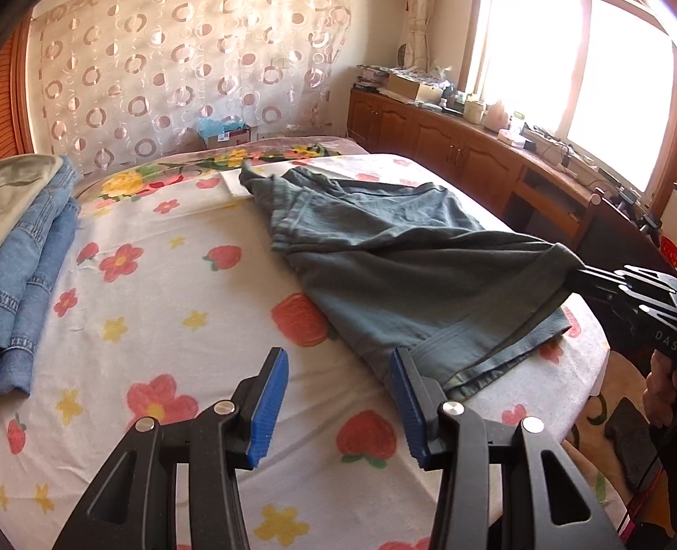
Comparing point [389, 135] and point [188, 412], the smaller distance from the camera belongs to point [188, 412].
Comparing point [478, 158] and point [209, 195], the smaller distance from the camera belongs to point [209, 195].
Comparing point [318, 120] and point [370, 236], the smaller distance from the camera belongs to point [370, 236].
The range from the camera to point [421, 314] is 18.0 cm.
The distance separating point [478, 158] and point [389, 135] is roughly 68.5 cm.
